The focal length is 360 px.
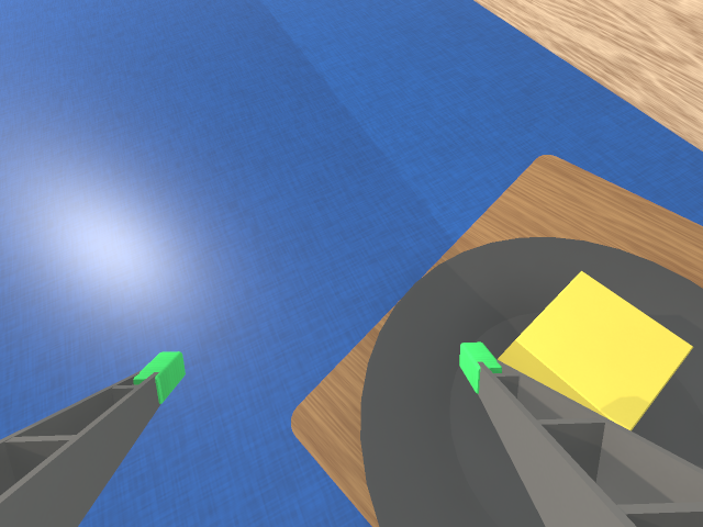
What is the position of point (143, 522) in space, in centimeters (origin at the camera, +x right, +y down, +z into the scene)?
(-11.1, 13.8, 19.4)

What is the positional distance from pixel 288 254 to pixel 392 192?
9.8cm

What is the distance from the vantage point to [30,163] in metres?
0.35

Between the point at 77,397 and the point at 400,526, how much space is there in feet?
0.69

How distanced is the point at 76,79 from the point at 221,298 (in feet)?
1.21

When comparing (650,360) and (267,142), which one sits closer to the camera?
(650,360)

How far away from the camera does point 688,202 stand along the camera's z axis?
26.6 cm

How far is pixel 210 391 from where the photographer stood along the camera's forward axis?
226 mm

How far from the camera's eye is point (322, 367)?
228 mm

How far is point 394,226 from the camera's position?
0.911 feet

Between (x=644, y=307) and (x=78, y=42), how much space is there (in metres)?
0.66

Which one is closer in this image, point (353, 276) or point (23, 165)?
point (353, 276)

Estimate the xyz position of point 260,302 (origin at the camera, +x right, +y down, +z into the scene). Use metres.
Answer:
(-0.064, 0.027, 0.255)

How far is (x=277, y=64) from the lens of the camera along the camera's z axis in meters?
0.40

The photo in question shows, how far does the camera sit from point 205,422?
217 millimetres

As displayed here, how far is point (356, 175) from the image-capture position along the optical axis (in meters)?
0.31
